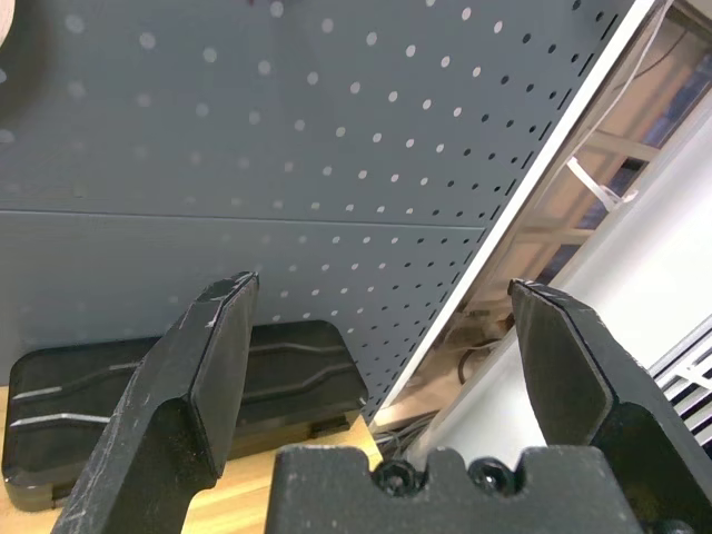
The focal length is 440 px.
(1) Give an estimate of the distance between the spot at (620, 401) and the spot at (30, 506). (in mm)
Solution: About 263 mm apart.
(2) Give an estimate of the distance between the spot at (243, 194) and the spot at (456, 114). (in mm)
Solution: About 145 mm apart.
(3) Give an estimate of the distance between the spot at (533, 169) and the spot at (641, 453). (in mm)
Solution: About 316 mm apart.
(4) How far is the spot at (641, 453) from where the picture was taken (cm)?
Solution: It's 7.4 cm away.
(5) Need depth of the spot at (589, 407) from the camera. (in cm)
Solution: Approximately 8.3 cm.
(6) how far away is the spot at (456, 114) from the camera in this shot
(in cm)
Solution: 28.2 cm, roughly.
